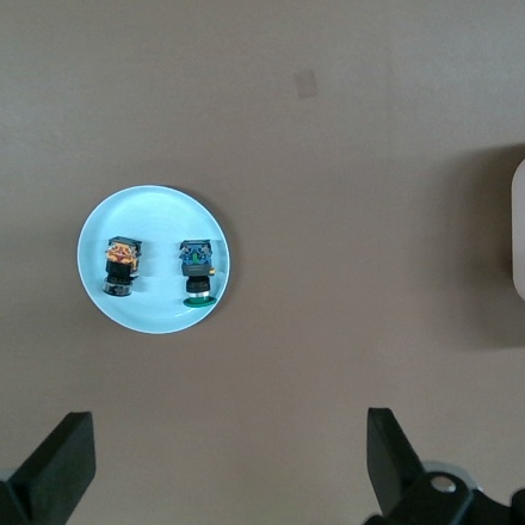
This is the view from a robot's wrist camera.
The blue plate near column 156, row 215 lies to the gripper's left.
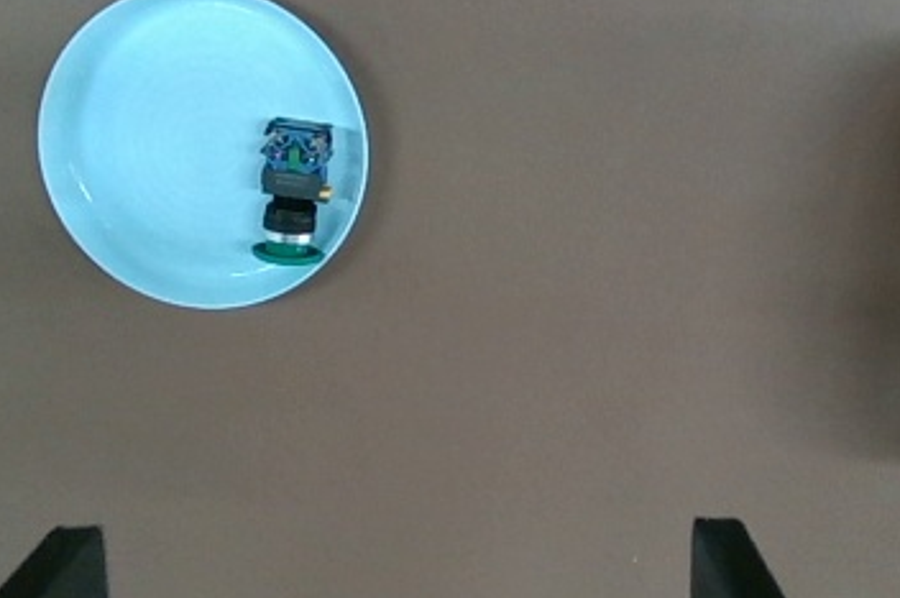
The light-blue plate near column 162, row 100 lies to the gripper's left.
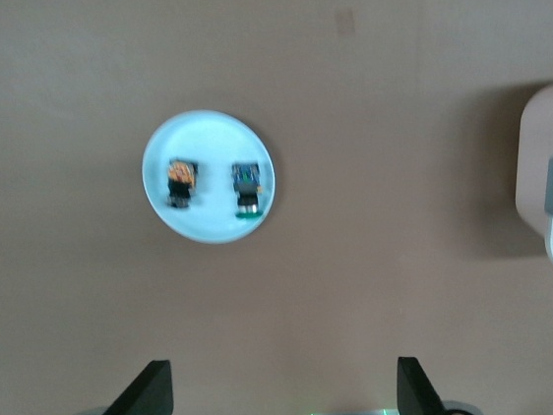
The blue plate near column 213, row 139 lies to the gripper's left.
